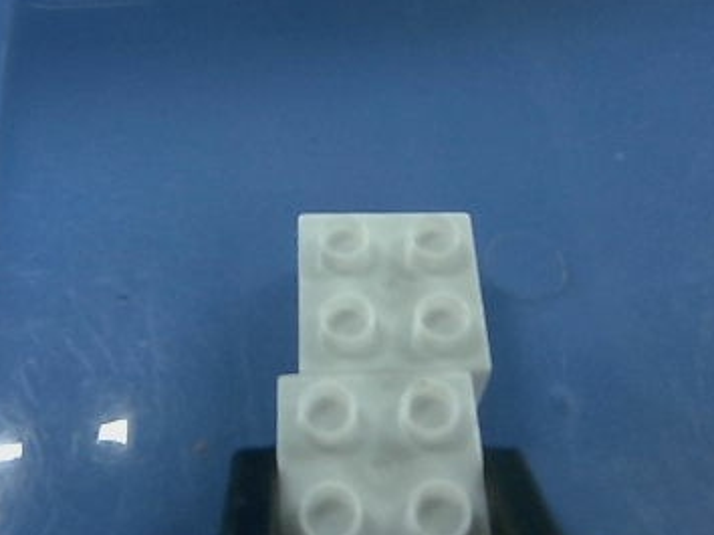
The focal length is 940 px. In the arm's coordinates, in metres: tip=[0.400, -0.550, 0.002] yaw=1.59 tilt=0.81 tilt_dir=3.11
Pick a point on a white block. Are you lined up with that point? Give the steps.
White block: at (392, 299)
Where the gripper would land if lowered vertically: (377, 507)
Gap right in the picture ≈ 0.003 m
Gap up in the picture ≈ 0.027 m
Picture right, in the arm's axes = (cos(yaw), sin(yaw)) = (cos(1.59), sin(1.59)) = (-0.019, 1.000)
Picture up, in the arm's axes = (-sin(yaw), cos(yaw)) = (-1.000, -0.019)
Move = gap right × picture right + gap up × picture up = 0.003 × (-0.019, 1.000) + 0.027 × (-1.000, -0.019) = (-0.027, 0.002) m
Target = tip + move = (0.400, -0.550) + (-0.027, 0.002) = (0.373, -0.548) m
Length of the move = √((-0.027)² + 0.002²) = 0.027 m
Lined up (within 0.02 m)? 0.027 ≥ 0.02, so no
